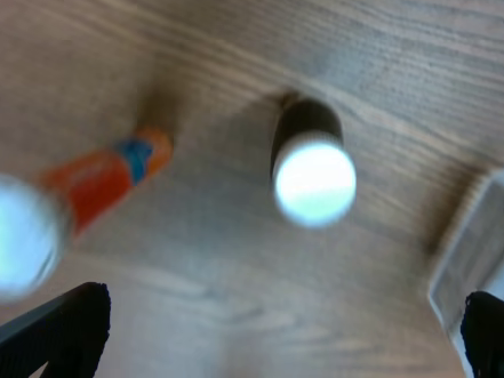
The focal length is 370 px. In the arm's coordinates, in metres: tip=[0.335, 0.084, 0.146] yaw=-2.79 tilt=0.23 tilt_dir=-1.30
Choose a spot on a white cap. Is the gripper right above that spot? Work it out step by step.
White cap: pixel (314, 176)
Where the gripper would land: (279, 172)
Offset right in the image ~ 0.012 m
Offset up in the image ~ 0.023 m
Image right, in the arm's axes = (cos(yaw), sin(yaw)) = (cos(-2.79), sin(-2.79)) = (-0.939, -0.344)
Image up, in the arm's axes = (-sin(yaw), cos(yaw)) = (0.344, -0.939)
Move = offset right * image right + offset up * image up = 0.012 * (-0.939, -0.344) + 0.023 * (0.344, -0.939) = (-0.003, -0.026) m
New position = tip + move = (0.335, 0.084) + (-0.003, -0.026) = (0.332, 0.058) m
Distance to move = sqrt((-0.003)**2 + (-0.026)**2) = 0.026 m
Lined up (within 0.02 m)? 0.026 >= 0.02, so no
